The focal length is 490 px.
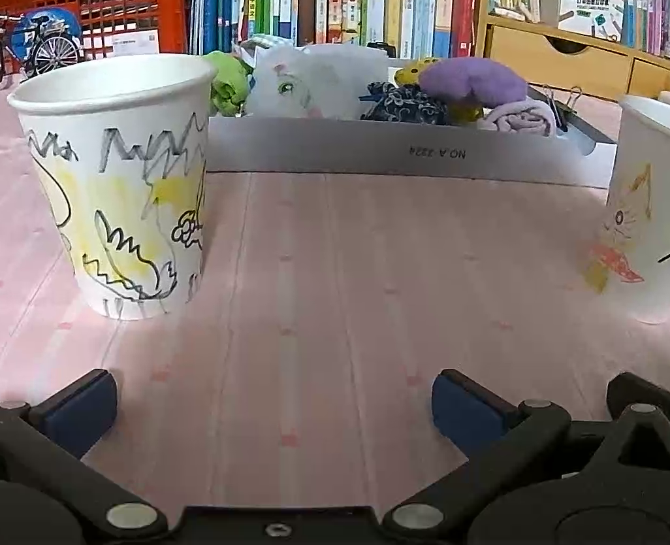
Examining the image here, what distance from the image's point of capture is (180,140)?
0.487 ft

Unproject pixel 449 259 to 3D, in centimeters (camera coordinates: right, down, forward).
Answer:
(5.5, -0.6, 23.0)

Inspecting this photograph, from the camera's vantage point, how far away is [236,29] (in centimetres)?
53.9

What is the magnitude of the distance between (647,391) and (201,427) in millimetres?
143

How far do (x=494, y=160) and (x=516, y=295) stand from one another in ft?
0.403

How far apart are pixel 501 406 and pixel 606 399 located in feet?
0.252

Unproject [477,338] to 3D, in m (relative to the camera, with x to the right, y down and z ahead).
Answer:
(0.057, 0.026, 0.186)

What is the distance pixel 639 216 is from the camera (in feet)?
0.600

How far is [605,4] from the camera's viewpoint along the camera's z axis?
54.2 cm

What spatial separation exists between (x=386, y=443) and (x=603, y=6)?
693 millimetres

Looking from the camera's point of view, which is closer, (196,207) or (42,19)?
(196,207)

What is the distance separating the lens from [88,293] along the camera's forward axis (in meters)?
0.174

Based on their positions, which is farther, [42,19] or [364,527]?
[42,19]

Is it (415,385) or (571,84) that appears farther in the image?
(571,84)

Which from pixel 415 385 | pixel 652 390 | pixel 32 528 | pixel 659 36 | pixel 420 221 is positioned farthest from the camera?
pixel 659 36

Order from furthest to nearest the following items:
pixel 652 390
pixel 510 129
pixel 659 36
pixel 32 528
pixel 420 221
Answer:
pixel 659 36 → pixel 510 129 → pixel 420 221 → pixel 652 390 → pixel 32 528

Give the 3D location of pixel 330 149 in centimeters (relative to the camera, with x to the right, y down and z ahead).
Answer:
(-0.2, -7.3, 28.4)

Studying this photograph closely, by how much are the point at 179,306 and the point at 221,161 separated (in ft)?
0.406

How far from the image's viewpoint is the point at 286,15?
55.7 centimetres

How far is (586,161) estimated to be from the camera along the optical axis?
0.307 metres

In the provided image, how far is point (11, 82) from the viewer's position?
0.481 meters

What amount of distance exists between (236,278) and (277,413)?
0.074 m

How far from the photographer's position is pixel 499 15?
0.556 metres
